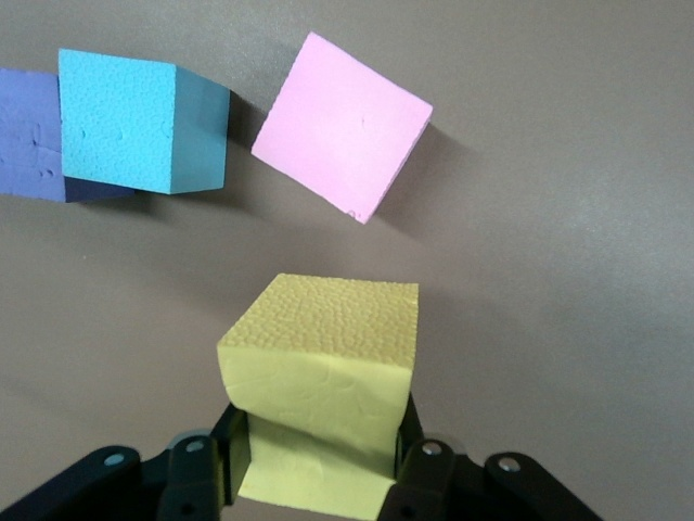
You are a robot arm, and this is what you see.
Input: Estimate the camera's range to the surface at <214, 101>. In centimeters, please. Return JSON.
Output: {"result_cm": 23.1}
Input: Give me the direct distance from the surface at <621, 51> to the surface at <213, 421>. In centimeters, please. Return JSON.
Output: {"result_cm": 34.1}
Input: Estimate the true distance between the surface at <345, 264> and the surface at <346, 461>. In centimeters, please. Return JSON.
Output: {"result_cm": 14.4}
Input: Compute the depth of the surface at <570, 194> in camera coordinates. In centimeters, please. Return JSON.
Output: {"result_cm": 23.8}
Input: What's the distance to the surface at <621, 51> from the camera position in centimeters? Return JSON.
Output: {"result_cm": 21.9}
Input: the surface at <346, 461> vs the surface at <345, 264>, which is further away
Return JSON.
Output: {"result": "surface at <345, 264>"}
